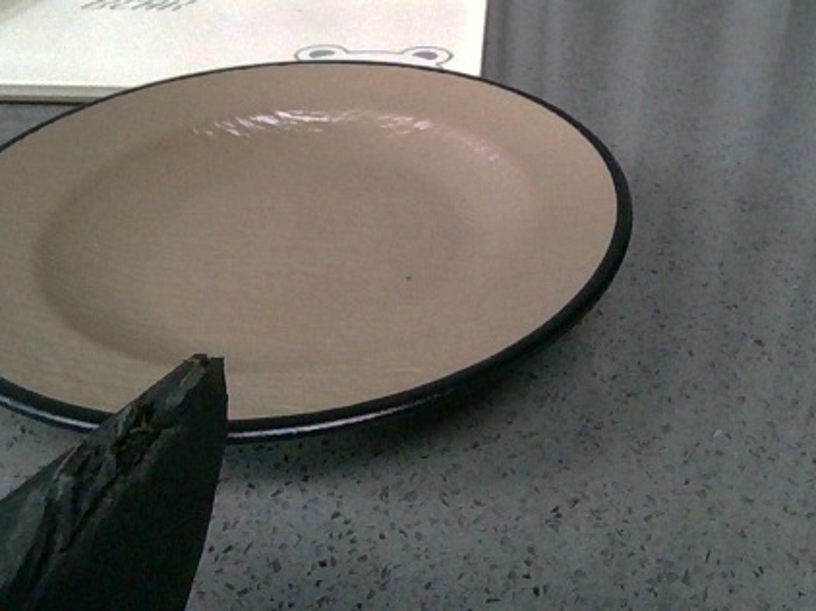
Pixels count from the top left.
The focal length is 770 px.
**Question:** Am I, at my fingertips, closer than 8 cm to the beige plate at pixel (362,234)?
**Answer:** No

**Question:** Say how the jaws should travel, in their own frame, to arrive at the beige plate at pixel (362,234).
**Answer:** Left 4.4 cm; down 8.0 cm; forward 16.2 cm

